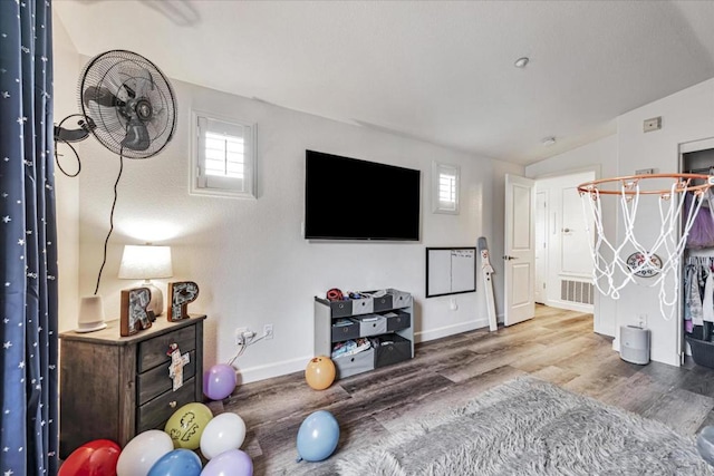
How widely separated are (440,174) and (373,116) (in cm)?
123

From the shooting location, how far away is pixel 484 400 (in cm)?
212

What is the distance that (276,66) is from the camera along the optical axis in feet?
6.81

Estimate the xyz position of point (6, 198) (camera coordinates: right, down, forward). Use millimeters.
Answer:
(-970, -108, 815)

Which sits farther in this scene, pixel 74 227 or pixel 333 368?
pixel 333 368

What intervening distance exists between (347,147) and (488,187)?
228 cm

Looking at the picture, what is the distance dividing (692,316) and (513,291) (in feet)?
5.38

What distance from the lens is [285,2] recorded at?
1.63 meters

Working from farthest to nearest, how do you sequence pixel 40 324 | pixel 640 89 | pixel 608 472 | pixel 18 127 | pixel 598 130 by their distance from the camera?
1. pixel 598 130
2. pixel 640 89
3. pixel 608 472
4. pixel 40 324
5. pixel 18 127

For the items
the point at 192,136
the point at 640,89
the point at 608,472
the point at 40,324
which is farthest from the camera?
the point at 640,89

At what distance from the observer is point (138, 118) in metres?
1.39

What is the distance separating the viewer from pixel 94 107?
128 centimetres

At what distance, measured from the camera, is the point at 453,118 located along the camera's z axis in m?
2.97

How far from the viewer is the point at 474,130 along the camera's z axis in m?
3.27

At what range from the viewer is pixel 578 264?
4977 millimetres

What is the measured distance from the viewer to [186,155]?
7.18 ft

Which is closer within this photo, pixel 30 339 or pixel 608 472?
pixel 30 339

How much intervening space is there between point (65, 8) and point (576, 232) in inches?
254

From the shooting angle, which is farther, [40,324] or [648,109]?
[648,109]

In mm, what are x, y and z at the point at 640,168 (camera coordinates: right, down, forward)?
(2919, -711, 3031)

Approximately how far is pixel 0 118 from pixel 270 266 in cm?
183

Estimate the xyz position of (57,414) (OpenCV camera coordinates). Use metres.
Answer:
(-1.12, 0.66, 1.10)

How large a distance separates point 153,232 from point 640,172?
4.48 m
